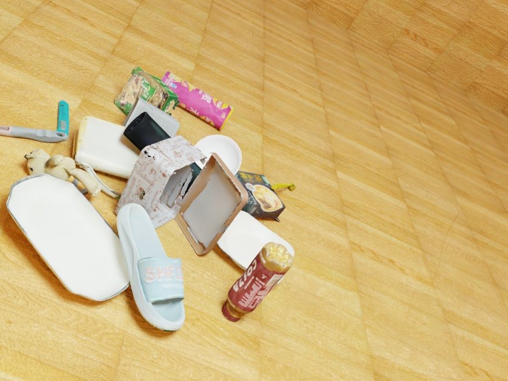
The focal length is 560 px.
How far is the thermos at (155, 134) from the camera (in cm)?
119.5
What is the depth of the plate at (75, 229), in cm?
96.5
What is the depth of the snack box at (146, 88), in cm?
141.4
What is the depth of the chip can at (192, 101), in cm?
153.6
